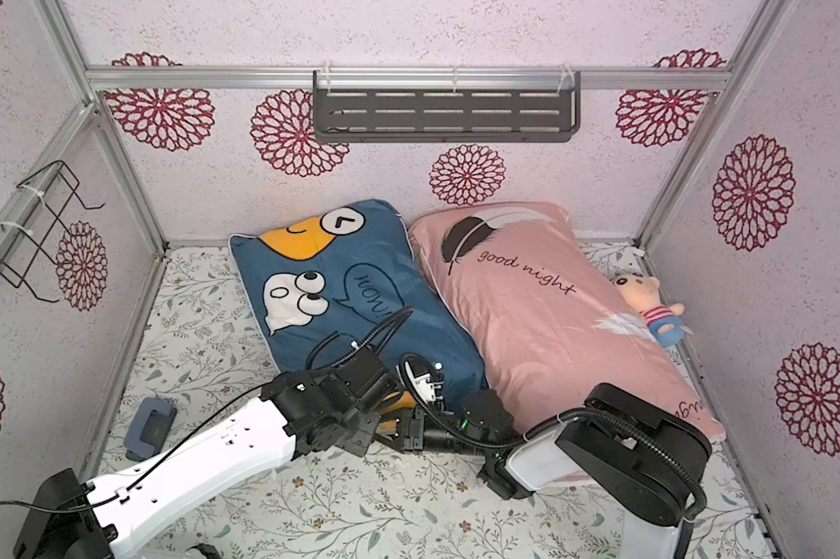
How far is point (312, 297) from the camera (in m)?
1.037
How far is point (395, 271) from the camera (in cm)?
105.3
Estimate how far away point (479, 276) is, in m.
0.988
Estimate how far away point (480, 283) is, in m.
0.978
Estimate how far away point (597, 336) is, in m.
0.895
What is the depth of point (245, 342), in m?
1.062
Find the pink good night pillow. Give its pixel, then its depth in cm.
(548, 325), 91.2 cm
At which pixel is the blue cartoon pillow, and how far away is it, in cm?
(316, 288), 106.7 cm
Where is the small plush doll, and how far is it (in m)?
(665, 324), 0.981 m
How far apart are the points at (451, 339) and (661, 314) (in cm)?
42.9
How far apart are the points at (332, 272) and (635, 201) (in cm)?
72.7
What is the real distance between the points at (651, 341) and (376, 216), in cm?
62.1
